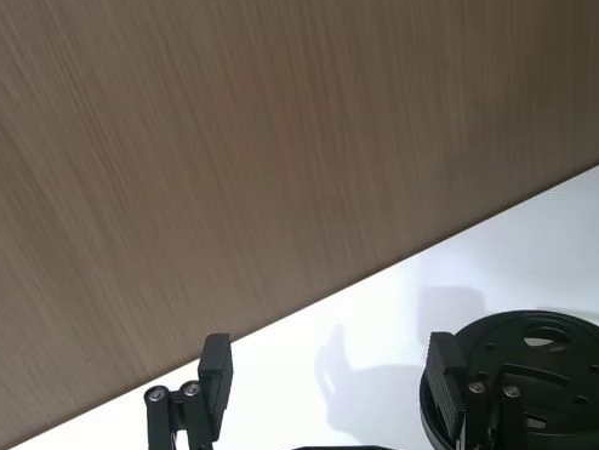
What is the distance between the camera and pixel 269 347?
0.397 m

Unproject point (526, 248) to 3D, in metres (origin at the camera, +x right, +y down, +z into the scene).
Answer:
(0.211, 0.021, 0.434)

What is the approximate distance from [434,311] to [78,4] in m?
0.333

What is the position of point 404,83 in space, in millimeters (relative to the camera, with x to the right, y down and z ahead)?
(90, -120, 410)

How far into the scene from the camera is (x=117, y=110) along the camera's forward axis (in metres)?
0.328

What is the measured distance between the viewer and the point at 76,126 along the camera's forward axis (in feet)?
1.055

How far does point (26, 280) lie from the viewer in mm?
337

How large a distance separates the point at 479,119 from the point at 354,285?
0.199m

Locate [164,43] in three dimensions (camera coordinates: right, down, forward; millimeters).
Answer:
(-90, -121, 328)

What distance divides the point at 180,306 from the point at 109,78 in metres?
0.179

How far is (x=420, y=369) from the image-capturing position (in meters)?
0.333

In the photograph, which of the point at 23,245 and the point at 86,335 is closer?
the point at 23,245

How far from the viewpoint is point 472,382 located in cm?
15.3

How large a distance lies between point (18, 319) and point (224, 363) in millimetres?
250

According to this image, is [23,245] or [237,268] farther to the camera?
[237,268]

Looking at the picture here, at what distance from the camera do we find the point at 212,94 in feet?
1.149

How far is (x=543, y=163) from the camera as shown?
513 mm

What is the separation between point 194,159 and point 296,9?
132mm

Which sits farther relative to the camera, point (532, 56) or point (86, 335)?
point (532, 56)

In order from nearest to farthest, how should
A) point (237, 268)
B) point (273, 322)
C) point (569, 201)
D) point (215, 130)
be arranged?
point (215, 130) < point (237, 268) < point (273, 322) < point (569, 201)

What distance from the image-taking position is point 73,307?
13.99 inches

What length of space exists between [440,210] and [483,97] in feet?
0.371

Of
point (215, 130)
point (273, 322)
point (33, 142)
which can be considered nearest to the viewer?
point (33, 142)
